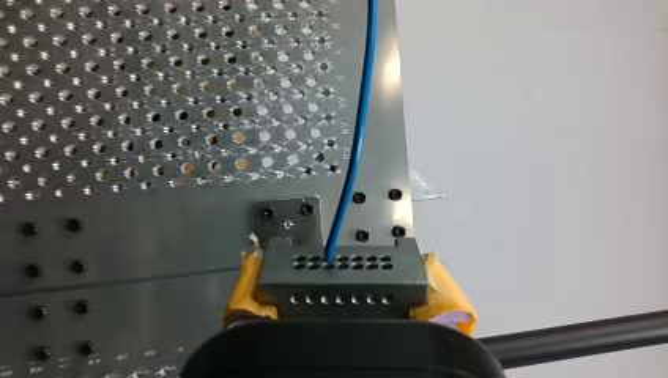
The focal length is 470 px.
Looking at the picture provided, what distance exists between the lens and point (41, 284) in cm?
34.5

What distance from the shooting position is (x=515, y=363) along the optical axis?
422 millimetres

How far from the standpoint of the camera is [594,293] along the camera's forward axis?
0.443 meters

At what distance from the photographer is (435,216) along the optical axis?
1.341ft

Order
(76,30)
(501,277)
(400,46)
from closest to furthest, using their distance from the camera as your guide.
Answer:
(76,30) → (400,46) → (501,277)

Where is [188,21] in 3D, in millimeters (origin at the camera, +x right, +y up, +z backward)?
(-111, 136, -357)

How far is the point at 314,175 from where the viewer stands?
1.216 ft

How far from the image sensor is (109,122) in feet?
1.150

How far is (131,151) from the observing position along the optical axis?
1.157 ft

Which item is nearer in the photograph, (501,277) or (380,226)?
(380,226)

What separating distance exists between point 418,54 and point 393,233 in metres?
0.153

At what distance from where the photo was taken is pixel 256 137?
36.4cm

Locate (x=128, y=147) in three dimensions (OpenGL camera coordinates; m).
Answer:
(-0.155, 0.041, -0.354)

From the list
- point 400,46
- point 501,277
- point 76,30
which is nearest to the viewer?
point 76,30

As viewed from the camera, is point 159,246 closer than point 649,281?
Yes

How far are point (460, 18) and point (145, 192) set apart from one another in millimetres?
292

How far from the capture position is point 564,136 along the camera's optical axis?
0.425 m

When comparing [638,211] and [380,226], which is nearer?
[380,226]

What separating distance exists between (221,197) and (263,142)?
53 mm

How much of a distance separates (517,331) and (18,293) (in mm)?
410

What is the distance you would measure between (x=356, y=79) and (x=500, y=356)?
10.67 inches

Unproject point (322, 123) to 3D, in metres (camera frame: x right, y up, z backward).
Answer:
(-0.011, 0.062, -0.371)

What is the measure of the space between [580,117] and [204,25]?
0.330 metres
